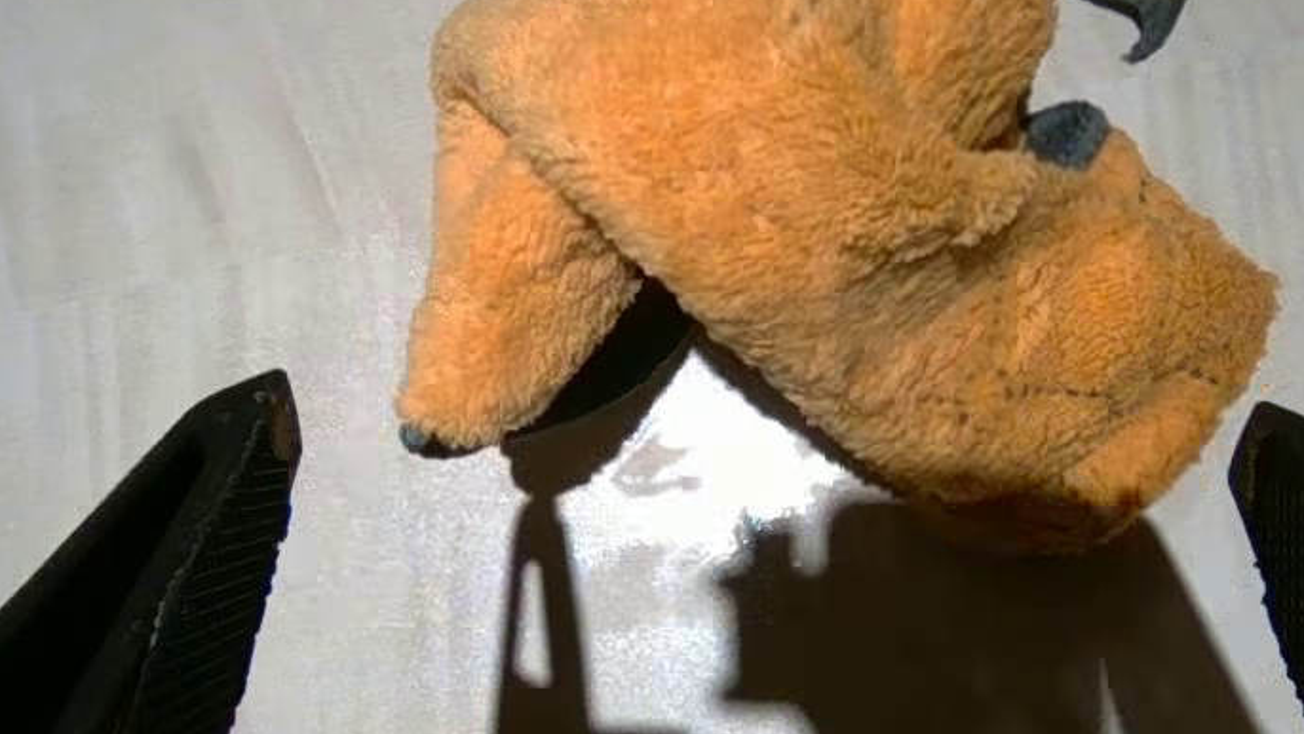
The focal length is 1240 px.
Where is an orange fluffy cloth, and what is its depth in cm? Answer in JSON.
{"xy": [740, 130], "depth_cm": 13.9}
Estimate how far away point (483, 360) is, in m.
0.163
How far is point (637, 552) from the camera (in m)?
0.233
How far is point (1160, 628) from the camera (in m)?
0.223
